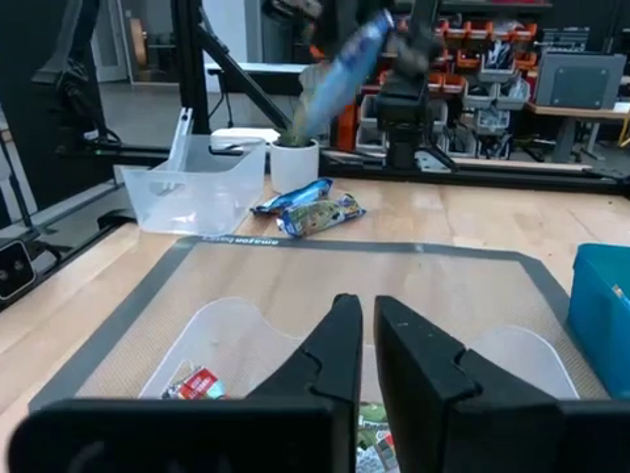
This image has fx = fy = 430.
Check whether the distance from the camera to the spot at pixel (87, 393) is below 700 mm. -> Yes
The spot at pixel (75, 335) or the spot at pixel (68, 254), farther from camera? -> spot at pixel (68, 254)
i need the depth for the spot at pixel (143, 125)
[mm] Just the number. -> 3354
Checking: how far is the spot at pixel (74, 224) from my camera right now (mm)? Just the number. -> 2555
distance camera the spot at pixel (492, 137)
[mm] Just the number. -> 2246
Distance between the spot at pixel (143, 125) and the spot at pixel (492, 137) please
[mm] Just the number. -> 2570
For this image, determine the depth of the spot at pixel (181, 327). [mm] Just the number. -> 375
